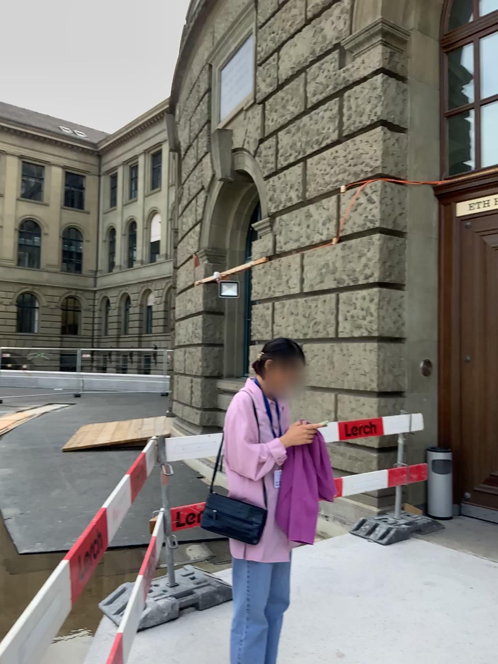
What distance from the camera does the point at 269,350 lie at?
241 cm

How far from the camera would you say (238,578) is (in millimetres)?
2373

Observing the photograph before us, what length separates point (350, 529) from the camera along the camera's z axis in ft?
15.6

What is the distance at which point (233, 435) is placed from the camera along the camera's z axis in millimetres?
2342

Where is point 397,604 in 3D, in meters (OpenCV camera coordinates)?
(0.90, 1.68, 3.40)

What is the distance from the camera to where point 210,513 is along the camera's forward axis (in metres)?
2.31

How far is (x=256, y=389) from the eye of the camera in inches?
96.7

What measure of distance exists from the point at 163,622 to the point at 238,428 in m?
1.57

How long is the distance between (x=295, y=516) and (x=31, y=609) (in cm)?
127

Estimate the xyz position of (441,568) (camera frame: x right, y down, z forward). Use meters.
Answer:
(1.37, 1.71, 3.97)

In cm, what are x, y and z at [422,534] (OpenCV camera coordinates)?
(145, 171, 464)

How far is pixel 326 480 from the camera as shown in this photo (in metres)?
2.53

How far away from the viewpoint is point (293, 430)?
7.85 feet

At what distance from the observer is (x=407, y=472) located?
15.7 ft
